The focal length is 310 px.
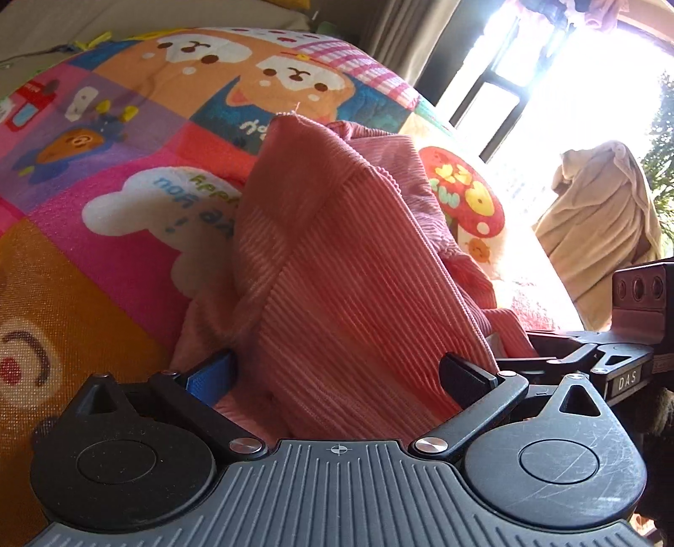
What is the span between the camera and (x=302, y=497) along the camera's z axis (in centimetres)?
4.9

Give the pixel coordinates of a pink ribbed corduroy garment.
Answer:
(337, 269)

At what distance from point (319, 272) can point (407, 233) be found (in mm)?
42

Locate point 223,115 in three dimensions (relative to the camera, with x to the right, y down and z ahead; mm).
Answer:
(-119, -173, 282)

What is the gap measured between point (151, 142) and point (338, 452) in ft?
1.079

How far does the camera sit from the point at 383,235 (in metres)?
0.131

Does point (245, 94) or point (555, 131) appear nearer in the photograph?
point (245, 94)

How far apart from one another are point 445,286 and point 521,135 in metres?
2.450

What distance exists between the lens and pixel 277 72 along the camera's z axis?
1.025 feet

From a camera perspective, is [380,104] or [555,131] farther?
[555,131]

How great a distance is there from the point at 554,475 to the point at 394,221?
0.111 metres

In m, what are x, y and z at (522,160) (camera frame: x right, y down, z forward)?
(1.357, -0.876, 1.890)

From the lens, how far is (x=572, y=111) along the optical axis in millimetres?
1493

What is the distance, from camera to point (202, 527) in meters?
0.038

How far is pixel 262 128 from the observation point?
0.943ft

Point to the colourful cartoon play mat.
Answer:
(127,236)

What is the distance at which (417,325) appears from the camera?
129 millimetres

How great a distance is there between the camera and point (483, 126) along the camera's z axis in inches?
84.89

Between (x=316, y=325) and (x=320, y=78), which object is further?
(x=320, y=78)

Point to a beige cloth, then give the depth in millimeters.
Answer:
(603,227), 619 millimeters
